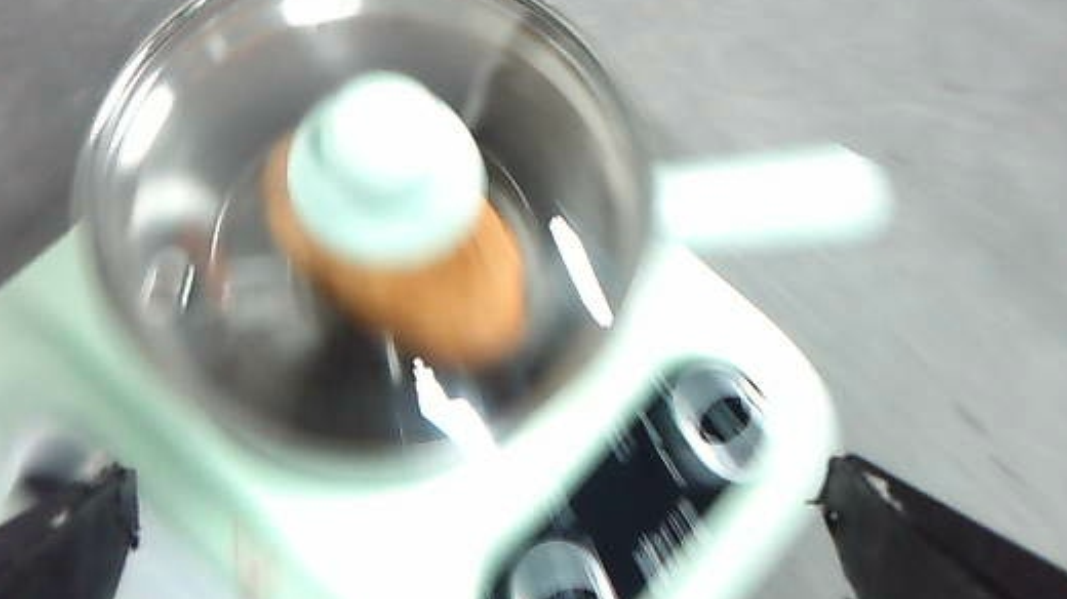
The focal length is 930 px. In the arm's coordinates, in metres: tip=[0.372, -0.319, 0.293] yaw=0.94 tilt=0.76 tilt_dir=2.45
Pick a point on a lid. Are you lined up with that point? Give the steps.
Lid: at (397, 169)
Where the gripper would land if it went straight down: (452, 595)
Gap right in the picture ≈ -0.016 m
Gap up in the picture ≈ 0.087 m
Picture right, in the arm's axes = (cos(yaw), sin(yaw)) = (cos(0.94), sin(0.94)) = (0.590, 0.808)
Picture up, in the arm's axes = (-sin(yaw), cos(yaw)) = (-0.808, 0.590)
Move = gap right × picture right + gap up × picture up = -0.016 × (0.590, 0.808) + 0.087 × (-0.808, 0.590) = (-0.080, 0.038) m
Target = tip + move = (0.372, -0.319) + (-0.080, 0.038) = (0.292, -0.281) m
Distance to move = √((-0.080)² + 0.038²) = 0.089 m
Lined up (within 0.02 m)? 0.089 ≥ 0.02, so no
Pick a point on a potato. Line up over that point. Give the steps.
Potato: at (438, 288)
Where the gripper would land if it went straight down: (452, 595)
Gap right in the picture ≈ -0.007 m
Gap up in the picture ≈ 0.075 m
Picture right, in the arm's axes = (cos(yaw), sin(yaw)) = (cos(0.94), sin(0.94)) = (0.590, 0.808)
Picture up, in the arm's axes = (-sin(yaw), cos(yaw)) = (-0.808, 0.590)
Move = gap right × picture right + gap up × picture up = -0.007 × (0.590, 0.808) + 0.075 × (-0.808, 0.590) = (-0.065, 0.039) m
Target = tip + move = (0.372, -0.319) + (-0.065, 0.039) = (0.307, -0.280) m
Distance to move = √((-0.065)² + 0.039²) = 0.076 m
Lined up to begin with (within 0.02 m)? 0.076 ≥ 0.02, so no
